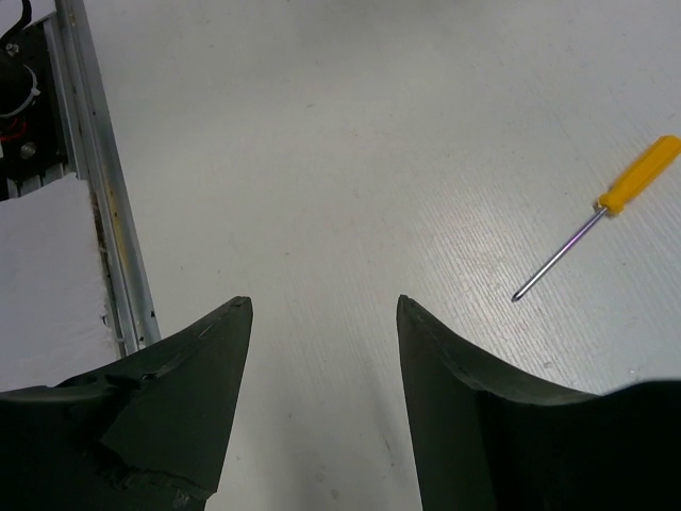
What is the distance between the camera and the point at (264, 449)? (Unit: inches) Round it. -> 13 in
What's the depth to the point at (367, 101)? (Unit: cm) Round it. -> 38 cm
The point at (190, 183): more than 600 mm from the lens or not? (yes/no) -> no
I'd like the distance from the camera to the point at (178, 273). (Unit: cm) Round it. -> 38 cm
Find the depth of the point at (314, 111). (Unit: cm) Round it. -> 39 cm
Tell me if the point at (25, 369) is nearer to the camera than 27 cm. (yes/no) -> no
